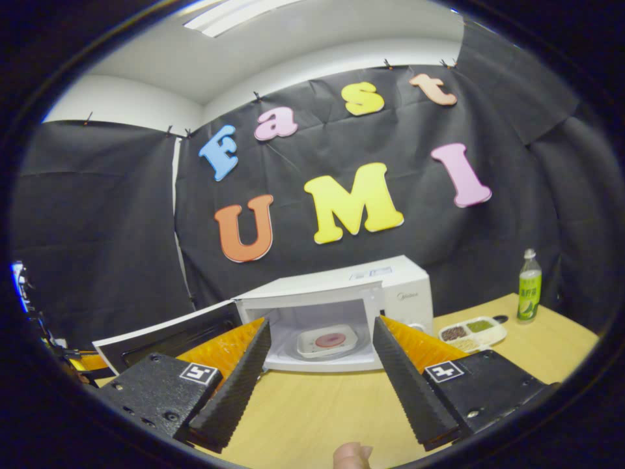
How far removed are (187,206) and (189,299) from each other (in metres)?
0.606

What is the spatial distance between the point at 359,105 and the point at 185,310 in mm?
1523

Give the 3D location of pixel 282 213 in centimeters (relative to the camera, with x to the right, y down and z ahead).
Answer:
(-13.3, -10.2, 90.5)

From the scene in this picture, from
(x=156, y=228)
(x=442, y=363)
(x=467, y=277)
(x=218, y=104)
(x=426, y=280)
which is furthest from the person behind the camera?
(x=218, y=104)

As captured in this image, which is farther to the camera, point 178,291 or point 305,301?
point 178,291

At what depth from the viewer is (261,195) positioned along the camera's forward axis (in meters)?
0.932

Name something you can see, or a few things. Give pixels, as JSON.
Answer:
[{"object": "single wooden table", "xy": [312, 410]}]

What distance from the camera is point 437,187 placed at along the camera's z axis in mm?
689

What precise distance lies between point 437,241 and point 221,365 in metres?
0.791

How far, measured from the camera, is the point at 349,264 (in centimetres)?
80.8

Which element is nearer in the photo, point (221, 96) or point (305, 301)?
point (305, 301)

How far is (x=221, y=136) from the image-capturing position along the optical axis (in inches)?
40.10

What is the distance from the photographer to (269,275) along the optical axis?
0.903 m

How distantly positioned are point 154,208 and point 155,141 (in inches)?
22.56

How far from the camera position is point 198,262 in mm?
991

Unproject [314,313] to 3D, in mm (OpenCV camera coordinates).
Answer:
(5, 300, 651)

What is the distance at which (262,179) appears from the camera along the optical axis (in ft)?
3.082

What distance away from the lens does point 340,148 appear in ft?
2.767
